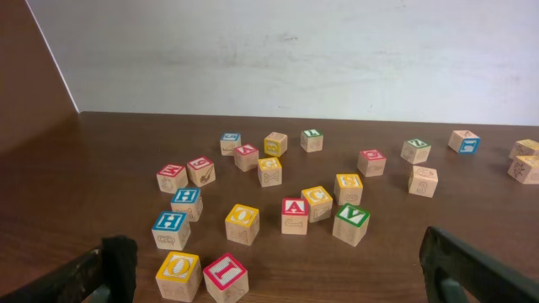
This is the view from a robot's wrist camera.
Question: If y coordinates were measured upward from the bottom edge of the photo, which of the green-bordered cube at (352,217) or the yellow-faced cube at (178,277) would have the smaller y?
Answer: the yellow-faced cube

Question: If a box is put right beside the yellow-faced cube at (178,277) on its right-hand side in the picture, is it horizontally closer to the green-bordered cube at (352,217) than the yellow-faced cube at (178,277) is?
Answer: yes

Question: To slide the yellow-faced cube at (178,277) away from the green-bordered cube at (352,217), which way do I push it, left or right, from the camera's view?
Answer: left

Question: Adding atmospheric haze in post, where far objects fade toward gray, which of the red-faced cube at (173,181) or the yellow-faced cube at (178,277) would fade more toward gray?
Answer: the red-faced cube

Question: Would packing the red-faced cube at (173,181) away shrink the tally of items left of the gripper in the camera's view?
Answer: yes

Question: After mirroring the image top-to-bottom, is the red-faced cube at (173,181) on the right or left side?
Answer: left

